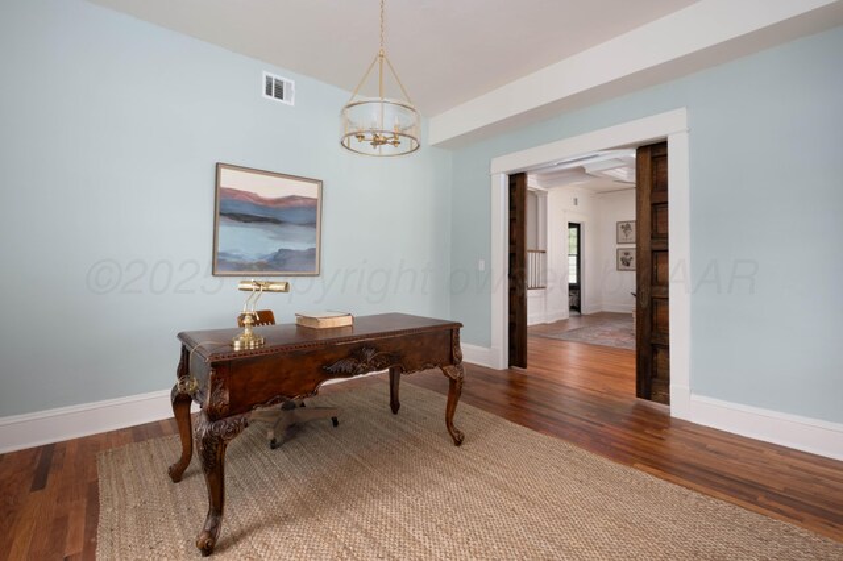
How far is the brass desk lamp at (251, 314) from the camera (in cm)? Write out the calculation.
Endpoints: (254, 279), (254, 349)
Real size: about 32.1 cm
Size in pixels = 349 - 279 = 70 px
Focal length: about 370 px
Depth = focal length * real size / size in pixels = 370 * 32.1 / 70 = 169.7 cm
